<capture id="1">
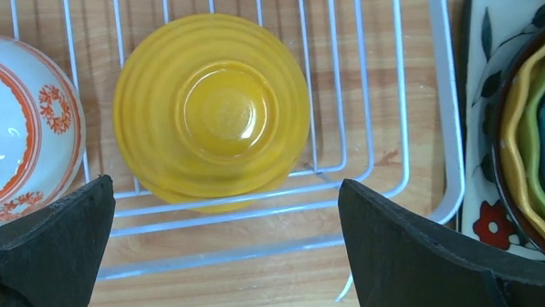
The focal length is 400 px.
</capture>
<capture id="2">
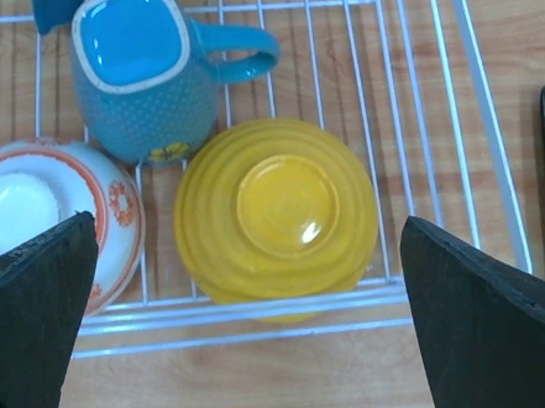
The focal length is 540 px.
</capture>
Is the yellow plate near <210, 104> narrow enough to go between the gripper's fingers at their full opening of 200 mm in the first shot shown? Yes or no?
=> yes
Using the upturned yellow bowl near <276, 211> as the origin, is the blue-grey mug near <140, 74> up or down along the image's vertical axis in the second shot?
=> up
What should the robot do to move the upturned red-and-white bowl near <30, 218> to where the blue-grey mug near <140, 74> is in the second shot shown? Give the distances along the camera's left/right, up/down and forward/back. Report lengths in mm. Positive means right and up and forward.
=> [+59, +66, -25]
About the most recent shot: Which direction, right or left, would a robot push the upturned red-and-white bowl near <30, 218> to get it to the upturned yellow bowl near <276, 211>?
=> right
